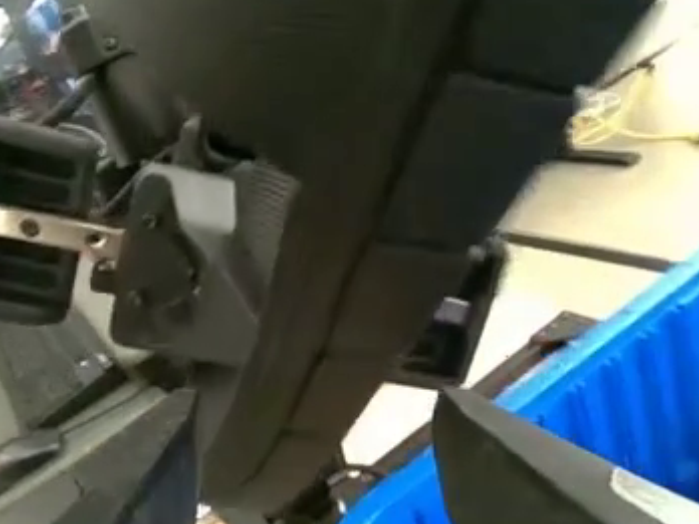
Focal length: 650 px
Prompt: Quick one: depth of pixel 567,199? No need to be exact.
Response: 127 in

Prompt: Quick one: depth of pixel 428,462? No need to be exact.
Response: 15 in

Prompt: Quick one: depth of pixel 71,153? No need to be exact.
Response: 8 in

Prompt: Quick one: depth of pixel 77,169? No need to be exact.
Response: 8 in

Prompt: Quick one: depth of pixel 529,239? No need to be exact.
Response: 119 in

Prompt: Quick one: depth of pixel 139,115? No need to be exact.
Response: 8 in

